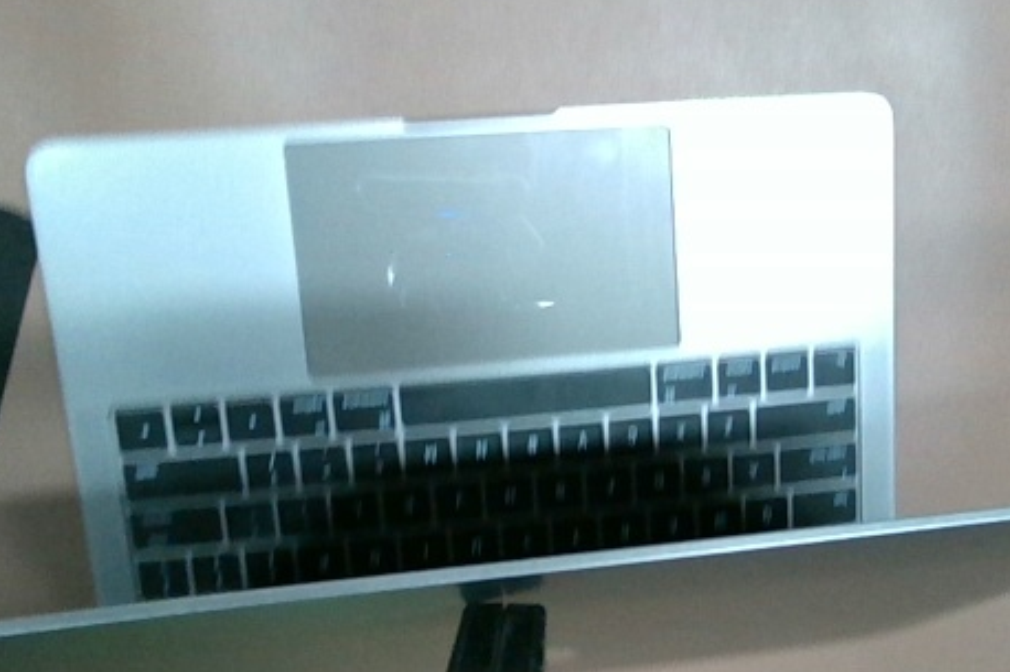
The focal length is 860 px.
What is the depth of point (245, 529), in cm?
30.8
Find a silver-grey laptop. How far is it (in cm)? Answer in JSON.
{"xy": [371, 355], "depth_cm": 30.4}
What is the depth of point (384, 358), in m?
0.305
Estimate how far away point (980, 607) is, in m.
0.355
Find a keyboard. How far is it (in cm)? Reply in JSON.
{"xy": [265, 490], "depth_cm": 30.6}
